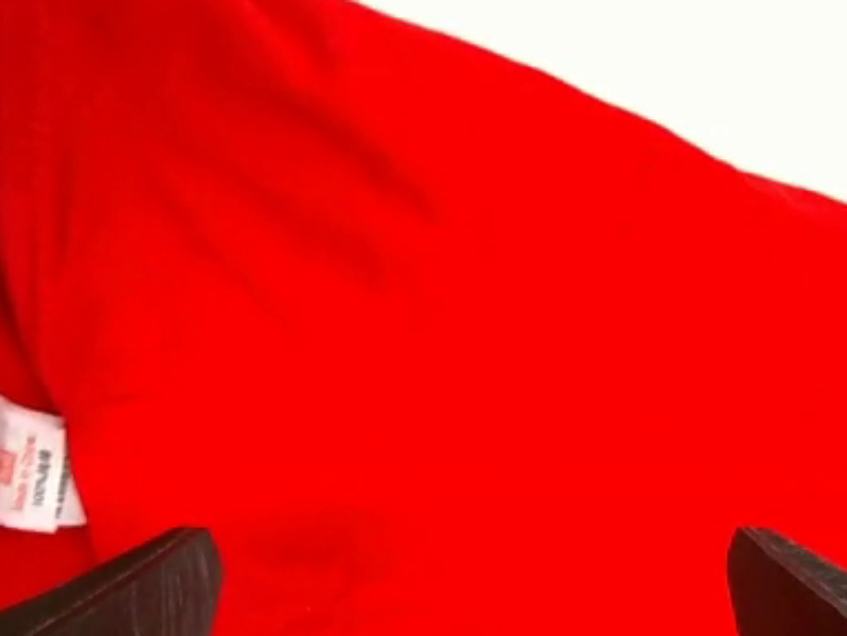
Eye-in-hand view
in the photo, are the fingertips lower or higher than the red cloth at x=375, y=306 Lower
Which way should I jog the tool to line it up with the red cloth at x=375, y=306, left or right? Left
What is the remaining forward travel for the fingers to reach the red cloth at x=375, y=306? 0.072 meters
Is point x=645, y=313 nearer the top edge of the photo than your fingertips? Yes
